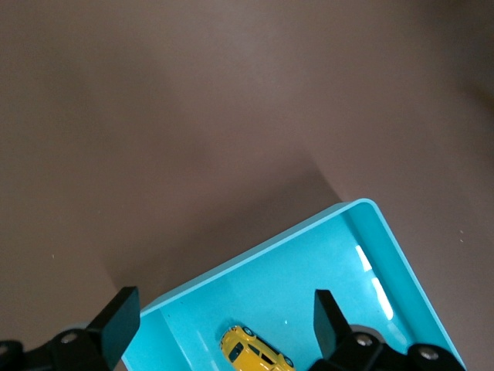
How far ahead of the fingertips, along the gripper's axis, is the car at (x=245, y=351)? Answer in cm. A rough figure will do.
20
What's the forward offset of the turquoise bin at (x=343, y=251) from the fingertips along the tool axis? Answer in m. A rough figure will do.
0.24
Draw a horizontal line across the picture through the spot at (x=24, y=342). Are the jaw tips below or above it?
above
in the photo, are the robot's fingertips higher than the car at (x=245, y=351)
yes
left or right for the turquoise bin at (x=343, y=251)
right
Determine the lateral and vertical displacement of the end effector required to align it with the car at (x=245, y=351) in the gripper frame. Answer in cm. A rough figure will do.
right 1; down 18
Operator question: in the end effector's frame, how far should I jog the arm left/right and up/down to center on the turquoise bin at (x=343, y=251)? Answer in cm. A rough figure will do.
right 14; down 6
